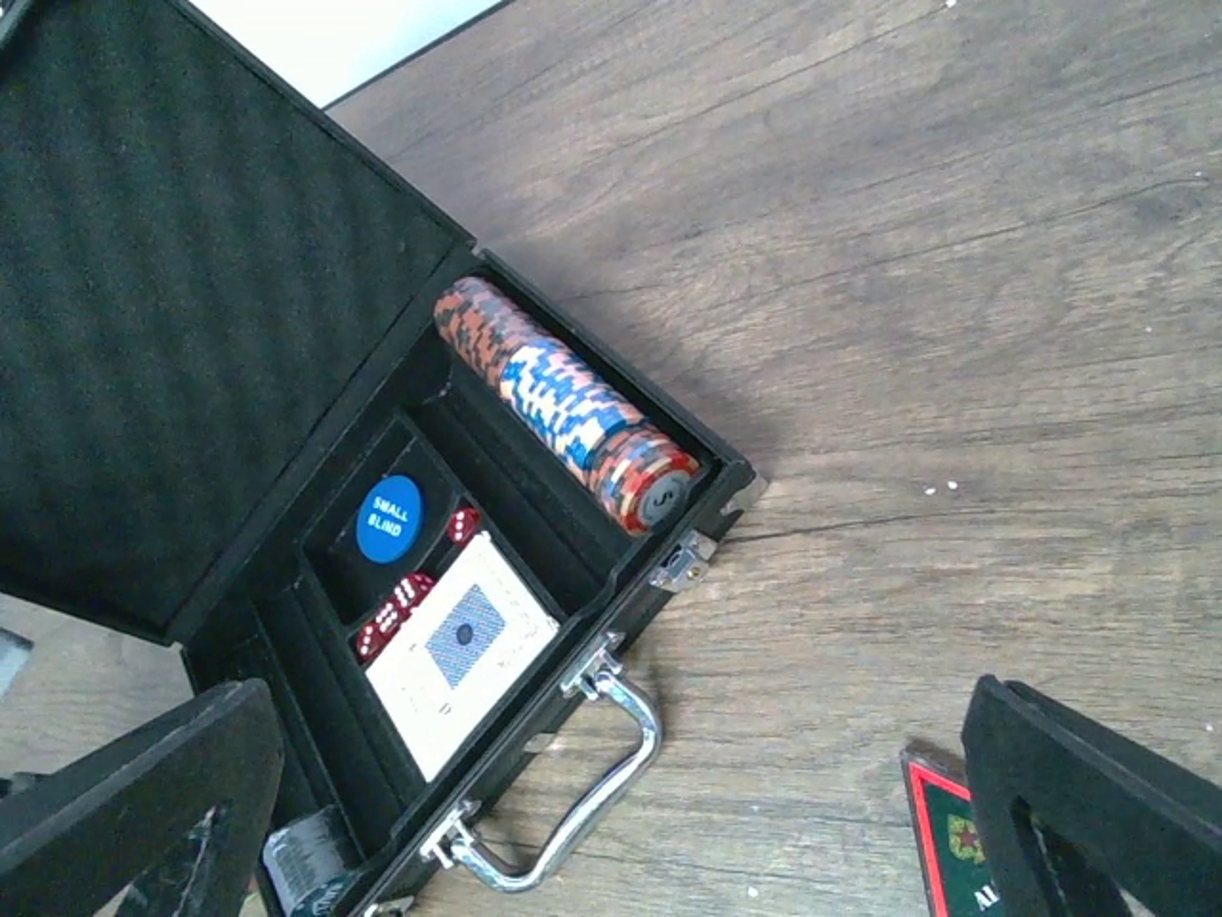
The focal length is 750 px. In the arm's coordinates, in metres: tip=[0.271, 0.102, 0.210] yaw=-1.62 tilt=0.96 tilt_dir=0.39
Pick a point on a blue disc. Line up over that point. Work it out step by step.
Blue disc: pixel (392, 514)
Going straight down, the gripper lands at: (911, 755)
Error right in the picture ≈ -0.248 m
Error up in the picture ≈ 0.122 m
Picture right, in the arm's axes = (cos(yaw), sin(yaw)) = (cos(-1.62), sin(-1.62)) = (-0.049, -0.999)
Picture up, in the arm's axes = (-sin(yaw), cos(yaw)) = (0.999, -0.049)
Move = error right × picture right + error up × picture up = -0.248 × (-0.049, -0.999) + 0.122 × (0.999, -0.049) = (0.134, 0.242) m
New position = tip + move = (0.271, 0.102) + (0.134, 0.242) = (0.405, 0.344) m
Distance to move = √(0.134² + 0.242²) = 0.277 m
Lined up before moving (within 0.02 m)? 0.277 ≥ 0.02, so no
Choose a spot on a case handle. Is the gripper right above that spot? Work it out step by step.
Case handle: pixel (600, 679)
Going straight down, the gripper lands at: (911, 755)
Error right in the picture ≈ -0.110 m
Error up in the picture ≈ 0.029 m
Picture right, in the arm's axes = (cos(yaw), sin(yaw)) = (cos(-1.62), sin(-1.62)) = (-0.049, -0.999)
Picture up, in the arm's axes = (-sin(yaw), cos(yaw)) = (0.999, -0.049)
Move = error right × picture right + error up × picture up = -0.110 × (-0.049, -0.999) + 0.029 × (0.999, -0.049) = (0.034, 0.108) m
New position = tip + move = (0.271, 0.102) + (0.034, 0.108) = (0.305, 0.210) m
Distance to move = √(0.034² + 0.108²) = 0.113 m
Lined up (within 0.02 m)? 0.113 ≥ 0.02, so no
